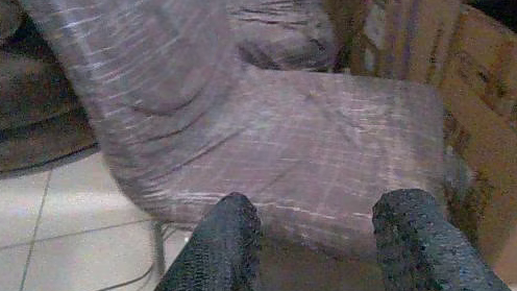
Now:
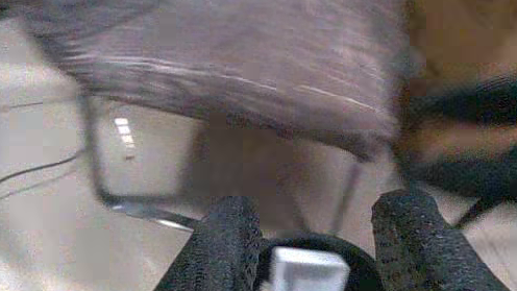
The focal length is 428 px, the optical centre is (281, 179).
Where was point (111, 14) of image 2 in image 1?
[182, 156]
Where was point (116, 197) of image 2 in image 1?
out of view
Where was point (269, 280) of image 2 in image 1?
out of view
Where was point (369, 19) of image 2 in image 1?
[411, 145]
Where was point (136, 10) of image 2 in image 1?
[203, 152]
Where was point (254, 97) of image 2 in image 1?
[308, 224]
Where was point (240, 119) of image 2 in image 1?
[296, 244]
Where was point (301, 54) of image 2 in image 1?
[350, 183]
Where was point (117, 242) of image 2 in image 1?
out of view
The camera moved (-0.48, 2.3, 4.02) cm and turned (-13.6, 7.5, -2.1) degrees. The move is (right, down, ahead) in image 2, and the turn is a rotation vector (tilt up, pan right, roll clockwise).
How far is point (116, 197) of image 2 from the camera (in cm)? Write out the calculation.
In image 1: out of view, so can't triangulate
Depth by eye ≈ 84.1 cm
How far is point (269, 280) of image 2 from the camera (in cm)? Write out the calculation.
In image 1: out of view, so can't triangulate
Depth by eye ≈ 60.9 cm
